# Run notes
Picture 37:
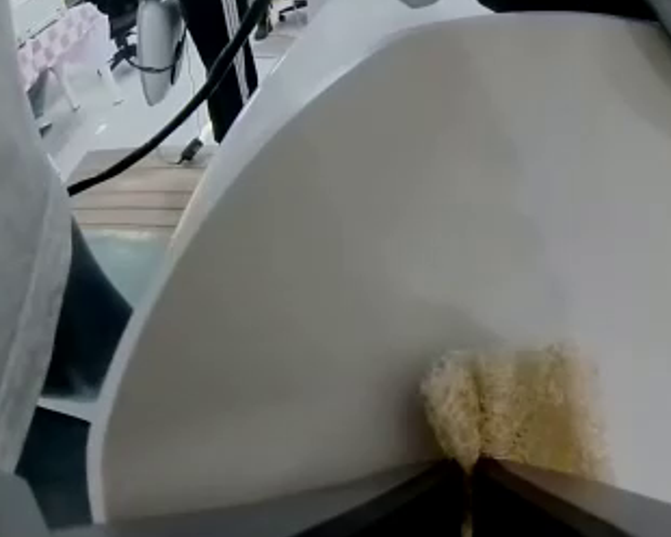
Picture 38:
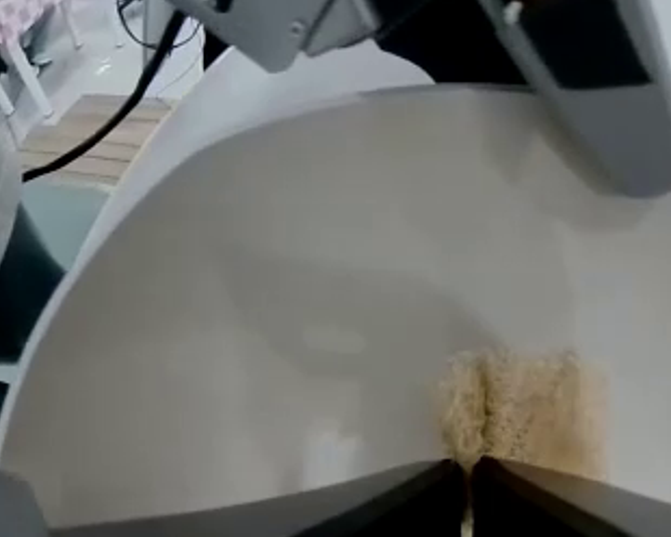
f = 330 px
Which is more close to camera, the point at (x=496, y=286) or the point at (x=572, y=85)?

the point at (x=572, y=85)

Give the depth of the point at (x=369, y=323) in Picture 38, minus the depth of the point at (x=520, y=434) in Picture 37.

3.5 cm

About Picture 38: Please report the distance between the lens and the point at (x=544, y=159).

9.4 cm

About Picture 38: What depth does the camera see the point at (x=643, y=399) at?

8.8 cm

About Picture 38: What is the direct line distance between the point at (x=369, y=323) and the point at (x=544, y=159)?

9.1 cm

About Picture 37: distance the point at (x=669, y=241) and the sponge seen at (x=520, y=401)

9.1 cm

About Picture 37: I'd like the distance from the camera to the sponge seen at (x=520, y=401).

9.9 cm

